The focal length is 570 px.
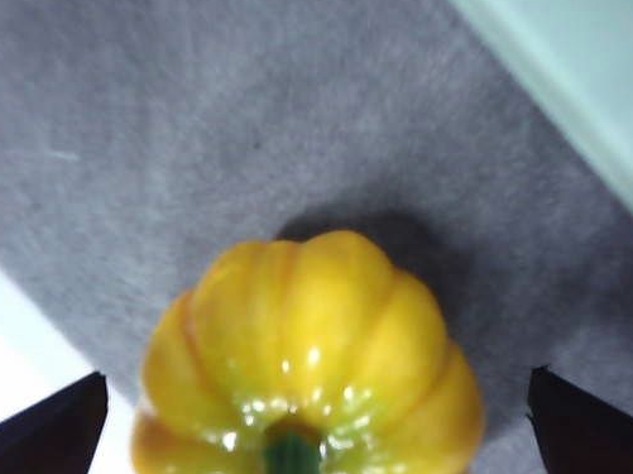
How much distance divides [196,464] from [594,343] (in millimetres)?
107

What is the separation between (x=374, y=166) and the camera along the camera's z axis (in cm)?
15.3

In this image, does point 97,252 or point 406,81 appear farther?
point 97,252

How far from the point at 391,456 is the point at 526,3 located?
0.276ft

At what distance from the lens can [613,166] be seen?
9.9 centimetres

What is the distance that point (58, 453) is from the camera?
102mm

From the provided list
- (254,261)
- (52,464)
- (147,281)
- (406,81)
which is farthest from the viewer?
(147,281)

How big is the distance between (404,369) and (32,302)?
0.127 m

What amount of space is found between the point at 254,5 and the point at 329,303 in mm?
84

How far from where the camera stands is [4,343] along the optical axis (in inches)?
7.29

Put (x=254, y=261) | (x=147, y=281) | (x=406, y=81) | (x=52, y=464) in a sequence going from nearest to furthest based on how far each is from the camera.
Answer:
(x=52, y=464)
(x=254, y=261)
(x=406, y=81)
(x=147, y=281)

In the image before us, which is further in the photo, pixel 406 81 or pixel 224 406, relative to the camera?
pixel 406 81

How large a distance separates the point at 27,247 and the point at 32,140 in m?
0.033

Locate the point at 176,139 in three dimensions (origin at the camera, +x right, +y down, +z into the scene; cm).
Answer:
(-3.9, -2.7, 16.1)

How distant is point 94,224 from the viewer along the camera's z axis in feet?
0.562

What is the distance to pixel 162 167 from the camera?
6.45 inches

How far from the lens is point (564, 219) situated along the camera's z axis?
0.484 feet

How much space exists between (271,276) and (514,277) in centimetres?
7.0

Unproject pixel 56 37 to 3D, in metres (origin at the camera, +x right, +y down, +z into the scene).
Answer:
(-0.073, -0.056, 0.162)

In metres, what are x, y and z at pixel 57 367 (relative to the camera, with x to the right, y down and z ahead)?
(-0.083, 0.042, 0.183)

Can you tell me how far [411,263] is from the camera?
157mm

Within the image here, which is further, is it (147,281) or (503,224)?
(147,281)

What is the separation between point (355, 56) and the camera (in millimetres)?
149
